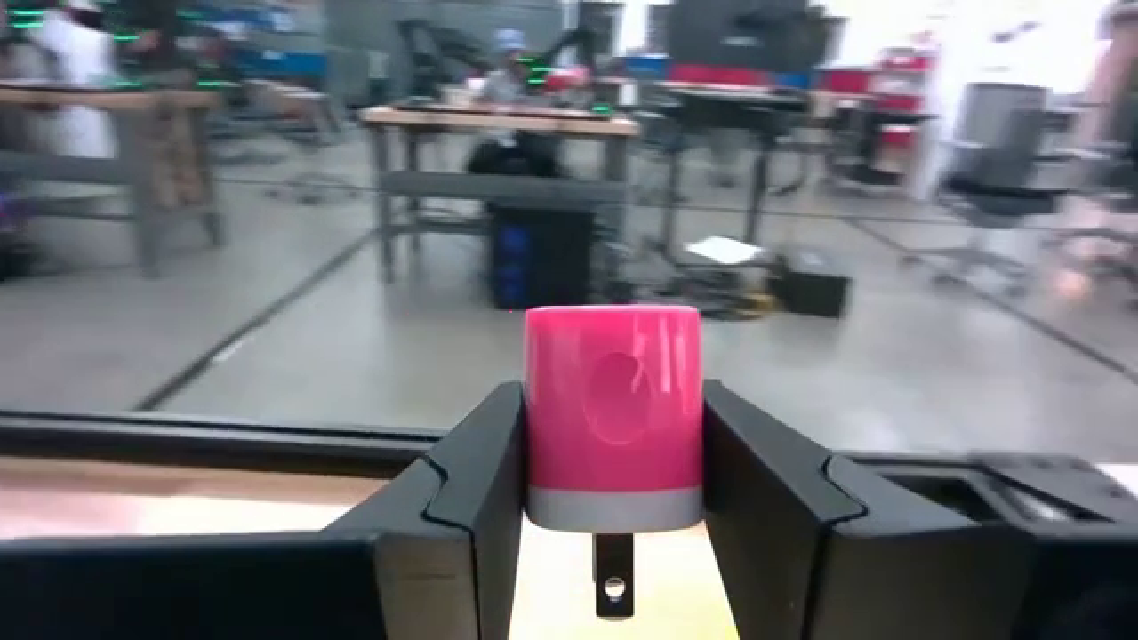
### How far should the jaws open to grab the pink block? A rough figure will do.
1 inch.

### Say the depth of the pink block. A rough figure will do.
3 inches.

